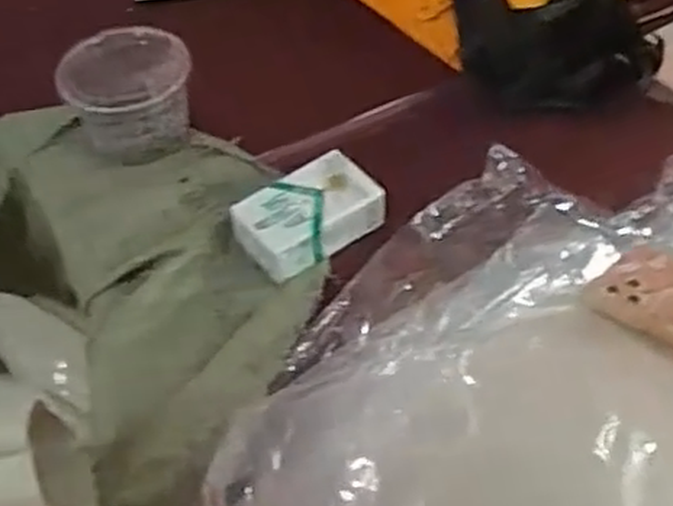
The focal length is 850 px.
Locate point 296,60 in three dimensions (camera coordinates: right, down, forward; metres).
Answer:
(-0.043, -0.206, 0.907)

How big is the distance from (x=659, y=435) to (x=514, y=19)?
403 millimetres

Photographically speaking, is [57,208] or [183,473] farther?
[57,208]

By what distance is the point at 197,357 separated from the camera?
608 mm

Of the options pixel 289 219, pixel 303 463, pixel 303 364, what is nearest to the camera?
pixel 303 463

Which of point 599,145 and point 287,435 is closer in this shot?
point 287,435

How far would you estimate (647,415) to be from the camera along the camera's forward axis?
0.543 m

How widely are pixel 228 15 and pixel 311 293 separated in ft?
1.365

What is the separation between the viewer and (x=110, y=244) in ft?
2.214

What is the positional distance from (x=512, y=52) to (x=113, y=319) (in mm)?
424

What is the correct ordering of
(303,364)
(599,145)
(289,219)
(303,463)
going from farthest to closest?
(599,145) → (289,219) → (303,364) → (303,463)

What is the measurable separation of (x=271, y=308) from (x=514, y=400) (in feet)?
0.620

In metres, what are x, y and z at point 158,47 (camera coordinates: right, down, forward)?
(-0.155, -0.179, 0.739)

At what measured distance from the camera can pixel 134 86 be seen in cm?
71.3

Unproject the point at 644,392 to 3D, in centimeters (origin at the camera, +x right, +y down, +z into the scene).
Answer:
(20.0, 9.0, 55.7)

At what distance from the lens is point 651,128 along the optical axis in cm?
75.8

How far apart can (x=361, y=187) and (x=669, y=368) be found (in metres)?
0.260

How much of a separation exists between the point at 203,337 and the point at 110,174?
0.664ft

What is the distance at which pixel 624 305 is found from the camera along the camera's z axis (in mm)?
615

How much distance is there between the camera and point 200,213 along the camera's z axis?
687mm

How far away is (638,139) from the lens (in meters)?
0.756

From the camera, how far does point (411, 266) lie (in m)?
0.660
